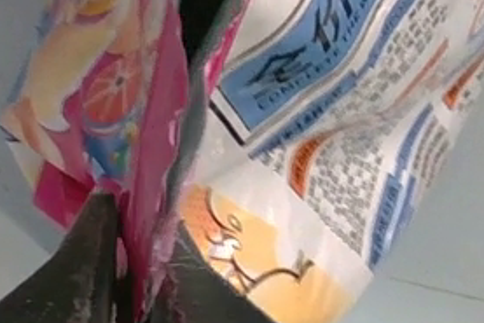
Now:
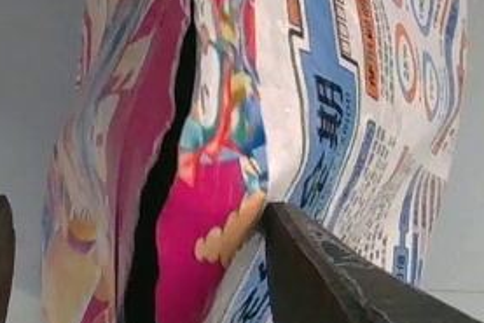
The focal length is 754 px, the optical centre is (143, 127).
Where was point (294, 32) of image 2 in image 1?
moved
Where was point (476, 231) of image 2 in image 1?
[459, 231]
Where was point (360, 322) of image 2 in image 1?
on the gripper
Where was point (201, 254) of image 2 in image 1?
moved
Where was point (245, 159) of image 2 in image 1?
moved
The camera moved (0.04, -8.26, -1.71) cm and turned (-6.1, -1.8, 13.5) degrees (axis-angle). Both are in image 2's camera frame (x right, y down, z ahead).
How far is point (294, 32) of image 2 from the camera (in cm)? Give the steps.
Same point in image 1: it moved, so can't triangulate
Depth ~ 16.6 cm
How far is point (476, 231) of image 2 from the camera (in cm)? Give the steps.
Same point in image 1: (459, 231)
Lens distortion: small
Corrected for the turn = (459, 231) rotated by (6.1, 1.8, -13.5) degrees = (492, 72)
Disparity in y = 72 - 231 = -159 px
Pixels from centre = 72 - 127 = -55 px
Depth = (focal length * move down - pixels from centre * move ahead) / disparity = (754 * (-8.26) - (-55) * (-1.71)) / (-159) = (-6228.04 - 94.05) / (-159) = -6322.09 / (-159) = 39.8 cm
